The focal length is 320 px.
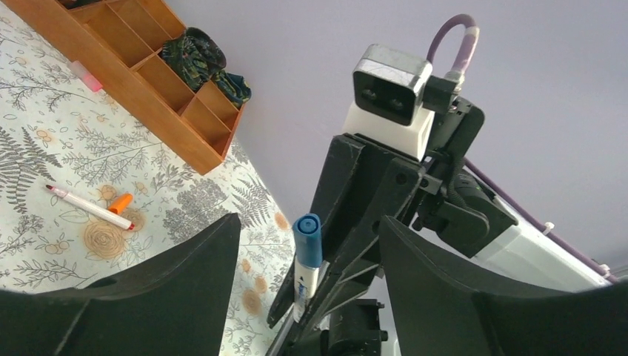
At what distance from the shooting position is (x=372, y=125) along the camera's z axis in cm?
22.3

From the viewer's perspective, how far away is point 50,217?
290mm

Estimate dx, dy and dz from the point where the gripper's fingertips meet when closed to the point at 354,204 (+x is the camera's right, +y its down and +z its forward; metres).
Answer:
(0.029, -0.003, 0.071)

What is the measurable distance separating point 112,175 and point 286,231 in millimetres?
356

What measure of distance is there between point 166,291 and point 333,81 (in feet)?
2.125

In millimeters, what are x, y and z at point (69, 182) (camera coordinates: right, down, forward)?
(-251, 1, 321)

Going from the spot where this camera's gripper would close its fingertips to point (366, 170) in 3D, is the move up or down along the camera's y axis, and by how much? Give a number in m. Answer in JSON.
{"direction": "up", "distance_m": 0.026}

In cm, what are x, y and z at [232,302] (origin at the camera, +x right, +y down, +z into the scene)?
(-11.3, 16.5, 43.0)

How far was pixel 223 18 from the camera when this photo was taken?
2.287 ft

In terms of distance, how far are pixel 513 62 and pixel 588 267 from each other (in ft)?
1.309

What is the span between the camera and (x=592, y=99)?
56.0 centimetres

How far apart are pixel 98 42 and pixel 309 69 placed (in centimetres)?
39.3

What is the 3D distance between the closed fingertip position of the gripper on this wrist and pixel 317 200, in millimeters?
62

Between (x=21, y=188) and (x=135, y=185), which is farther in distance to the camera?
(x=135, y=185)

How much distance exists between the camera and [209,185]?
20.25 inches

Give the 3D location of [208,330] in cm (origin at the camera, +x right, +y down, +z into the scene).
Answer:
(-3.5, 4.9, 10.4)

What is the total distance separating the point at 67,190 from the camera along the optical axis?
30.7 cm

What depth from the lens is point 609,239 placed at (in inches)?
23.76

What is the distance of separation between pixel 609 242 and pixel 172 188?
78.9 centimetres

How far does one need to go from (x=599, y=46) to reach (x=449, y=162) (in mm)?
497

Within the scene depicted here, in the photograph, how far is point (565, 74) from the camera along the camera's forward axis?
1.847 ft

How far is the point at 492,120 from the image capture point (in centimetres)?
60.6

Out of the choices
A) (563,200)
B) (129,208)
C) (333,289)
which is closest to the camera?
(333,289)

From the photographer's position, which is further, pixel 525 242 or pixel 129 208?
pixel 129 208

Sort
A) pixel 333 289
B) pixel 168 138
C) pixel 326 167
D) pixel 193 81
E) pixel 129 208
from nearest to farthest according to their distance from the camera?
pixel 333 289, pixel 326 167, pixel 129 208, pixel 168 138, pixel 193 81

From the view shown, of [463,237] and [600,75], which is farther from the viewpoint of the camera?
[600,75]

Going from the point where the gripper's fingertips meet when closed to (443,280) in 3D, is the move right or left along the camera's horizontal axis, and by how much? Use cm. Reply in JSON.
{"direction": "right", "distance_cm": 3.3}
